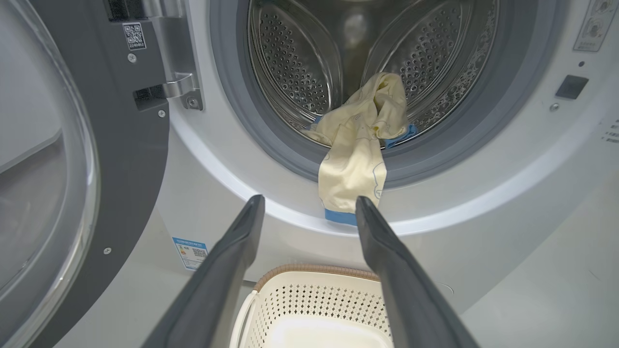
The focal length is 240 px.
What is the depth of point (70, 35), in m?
0.153
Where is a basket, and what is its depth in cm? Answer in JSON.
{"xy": [312, 306], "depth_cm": 43.2}
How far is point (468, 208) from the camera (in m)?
0.311
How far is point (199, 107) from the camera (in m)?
0.275
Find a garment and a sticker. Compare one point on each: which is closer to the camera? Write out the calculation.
Garment: at (368, 120), depth ≈ 37.3 cm
Sticker: at (134, 35), depth ≈ 19.0 cm
Depths: 19.0 < 37.3
Closer: sticker
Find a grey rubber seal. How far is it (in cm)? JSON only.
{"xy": [529, 24], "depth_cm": 19.6}
